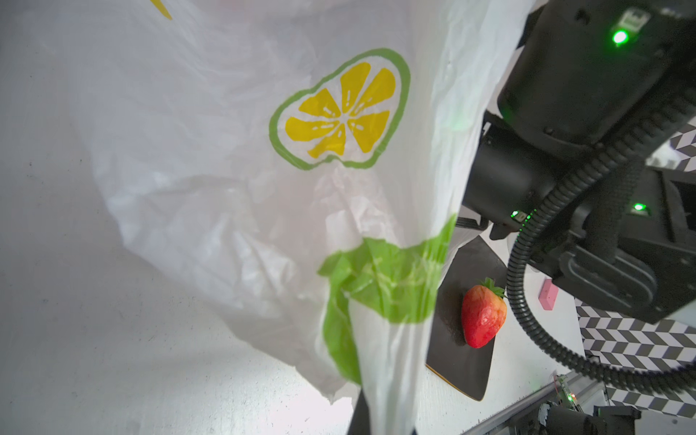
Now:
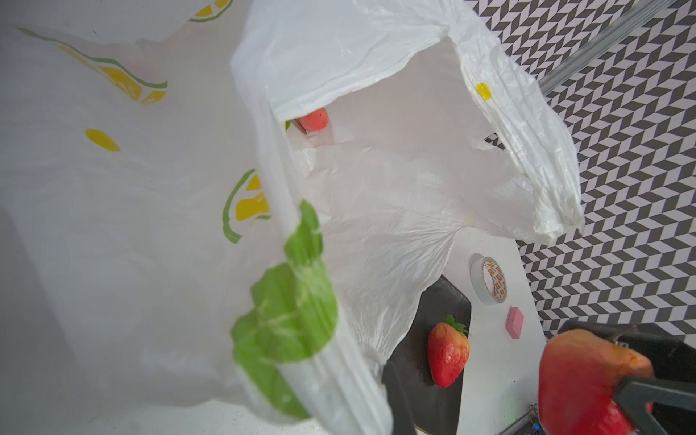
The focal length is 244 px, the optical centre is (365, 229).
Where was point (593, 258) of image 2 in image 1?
hidden
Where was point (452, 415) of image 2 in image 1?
[481, 376]
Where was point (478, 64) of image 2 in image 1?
out of view
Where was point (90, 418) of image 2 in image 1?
[144, 335]
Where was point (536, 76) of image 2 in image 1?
hidden
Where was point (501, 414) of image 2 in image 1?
[527, 380]
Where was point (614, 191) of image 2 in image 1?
[691, 159]
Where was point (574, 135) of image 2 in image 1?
hidden
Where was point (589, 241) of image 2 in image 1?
hidden
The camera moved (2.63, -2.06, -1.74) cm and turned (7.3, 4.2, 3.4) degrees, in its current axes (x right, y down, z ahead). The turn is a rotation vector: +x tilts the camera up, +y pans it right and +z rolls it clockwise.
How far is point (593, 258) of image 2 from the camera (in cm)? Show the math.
Match in image 1: hidden, so can't triangulate
Depth ≈ 54.8 cm
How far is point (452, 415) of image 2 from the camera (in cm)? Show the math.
Match in image 1: (481, 376)
Lens distortion: small, but non-square pixels can throw off triangulation
Depth ≈ 33.4 cm
